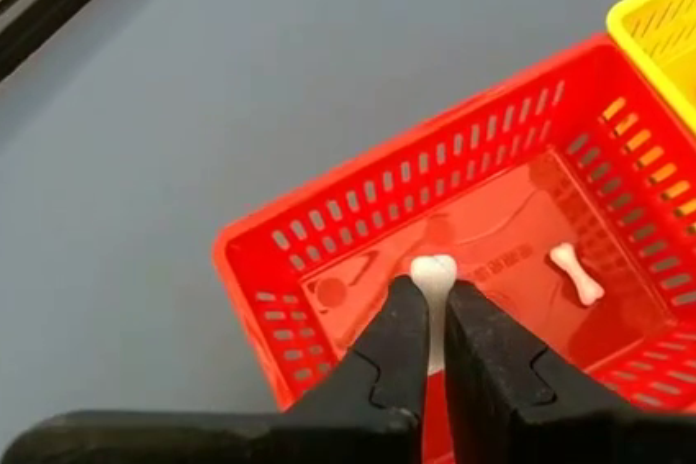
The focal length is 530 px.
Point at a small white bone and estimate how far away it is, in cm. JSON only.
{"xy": [590, 289], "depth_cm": 20.4}
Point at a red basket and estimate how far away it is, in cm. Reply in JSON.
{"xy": [560, 161], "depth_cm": 22.1}
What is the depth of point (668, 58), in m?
0.227
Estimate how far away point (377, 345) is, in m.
0.076
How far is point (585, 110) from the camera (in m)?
0.200
